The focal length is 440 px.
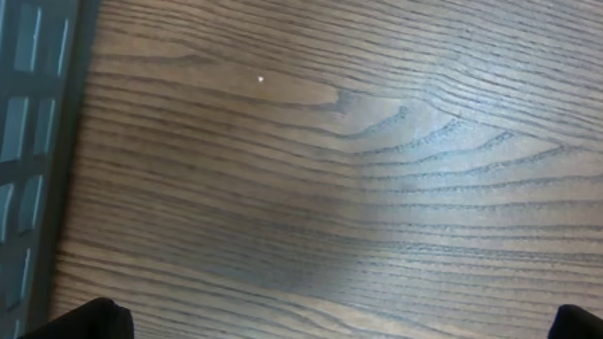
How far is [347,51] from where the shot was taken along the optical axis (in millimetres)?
243

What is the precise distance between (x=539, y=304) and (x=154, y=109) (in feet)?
0.830

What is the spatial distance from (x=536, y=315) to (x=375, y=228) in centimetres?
11.1

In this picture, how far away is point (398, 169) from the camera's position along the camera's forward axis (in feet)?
0.810

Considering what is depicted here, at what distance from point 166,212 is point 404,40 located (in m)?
0.168

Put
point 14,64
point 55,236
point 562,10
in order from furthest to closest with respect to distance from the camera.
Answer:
point 55,236 → point 562,10 → point 14,64

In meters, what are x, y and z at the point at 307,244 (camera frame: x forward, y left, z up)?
(0.256, -0.004, -0.044)

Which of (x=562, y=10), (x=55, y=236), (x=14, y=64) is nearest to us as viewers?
(x=14, y=64)

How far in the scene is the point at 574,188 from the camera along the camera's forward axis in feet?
0.789

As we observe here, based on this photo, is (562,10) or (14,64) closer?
(14,64)

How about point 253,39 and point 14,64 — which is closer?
point 14,64

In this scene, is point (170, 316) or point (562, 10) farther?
point (170, 316)

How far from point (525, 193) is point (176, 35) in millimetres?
219

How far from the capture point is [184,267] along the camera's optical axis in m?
0.263

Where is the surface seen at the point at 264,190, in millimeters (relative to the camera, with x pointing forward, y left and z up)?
(254, 21, -12)

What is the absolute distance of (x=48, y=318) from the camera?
27.1 centimetres

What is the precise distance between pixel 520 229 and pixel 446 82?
0.096 m

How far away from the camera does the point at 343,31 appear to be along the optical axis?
0.793ft

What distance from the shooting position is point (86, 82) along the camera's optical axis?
0.837ft

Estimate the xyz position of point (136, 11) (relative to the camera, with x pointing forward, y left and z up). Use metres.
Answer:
(0.249, 0.092, 0.088)

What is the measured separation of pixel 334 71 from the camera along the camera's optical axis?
244 mm

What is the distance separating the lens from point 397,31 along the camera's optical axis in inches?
9.43

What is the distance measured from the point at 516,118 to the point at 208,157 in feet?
0.582
